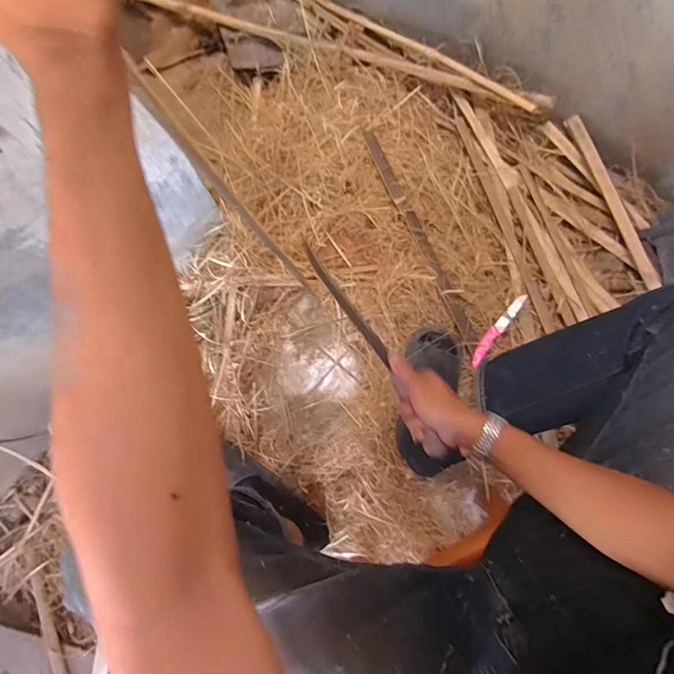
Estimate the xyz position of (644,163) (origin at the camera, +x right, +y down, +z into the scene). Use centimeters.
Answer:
(67.2, -37.9, 84.1)

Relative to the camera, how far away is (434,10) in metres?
0.89

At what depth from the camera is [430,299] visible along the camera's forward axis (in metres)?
0.83

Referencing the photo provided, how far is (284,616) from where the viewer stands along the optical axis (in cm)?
33.4

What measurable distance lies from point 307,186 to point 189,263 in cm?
31.2

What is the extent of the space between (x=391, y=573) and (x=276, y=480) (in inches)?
14.79

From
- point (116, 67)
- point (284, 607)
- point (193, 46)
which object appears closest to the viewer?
point (116, 67)

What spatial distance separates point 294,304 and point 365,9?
815 mm

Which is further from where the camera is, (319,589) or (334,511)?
(334,511)

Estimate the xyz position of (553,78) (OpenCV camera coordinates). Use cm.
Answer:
(47.2, -56.3, 84.0)

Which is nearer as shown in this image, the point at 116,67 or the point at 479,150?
the point at 116,67

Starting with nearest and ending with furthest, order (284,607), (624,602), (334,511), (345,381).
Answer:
(284,607) < (624,602) < (334,511) < (345,381)

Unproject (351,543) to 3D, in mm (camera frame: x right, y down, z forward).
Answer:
(27, 397, 739)

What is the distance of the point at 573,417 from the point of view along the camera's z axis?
0.54 metres

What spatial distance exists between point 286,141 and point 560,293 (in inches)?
26.24

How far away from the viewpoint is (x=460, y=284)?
2.710ft

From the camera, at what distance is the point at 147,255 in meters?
0.20

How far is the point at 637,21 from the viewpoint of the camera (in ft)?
2.23

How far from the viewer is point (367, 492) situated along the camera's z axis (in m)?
0.74

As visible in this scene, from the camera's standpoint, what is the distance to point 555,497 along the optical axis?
421 millimetres

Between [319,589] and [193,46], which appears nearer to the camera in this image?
[319,589]

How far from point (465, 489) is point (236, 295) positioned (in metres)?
0.63

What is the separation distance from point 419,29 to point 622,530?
1.12 metres
